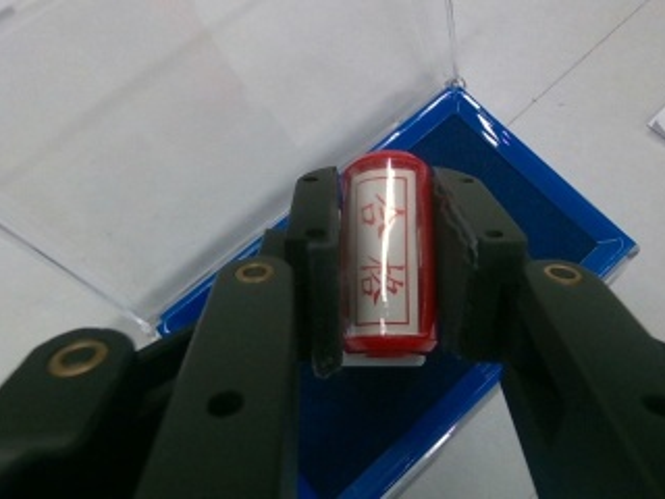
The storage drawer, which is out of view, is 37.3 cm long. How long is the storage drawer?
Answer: 37.3 cm
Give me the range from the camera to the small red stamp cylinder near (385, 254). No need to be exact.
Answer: Around 0.10 m.
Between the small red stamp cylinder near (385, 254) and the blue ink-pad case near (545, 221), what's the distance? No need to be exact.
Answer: approx 0.07 m
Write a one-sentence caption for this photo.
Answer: A black robotic gripper holds a small cylinder above an open plastic case on a pale surface.
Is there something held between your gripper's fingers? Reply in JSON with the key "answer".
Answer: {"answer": "yes"}
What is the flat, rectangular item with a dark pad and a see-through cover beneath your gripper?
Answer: An open ink-pad case
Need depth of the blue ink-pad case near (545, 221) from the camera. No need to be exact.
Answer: Roughly 0.14 m.
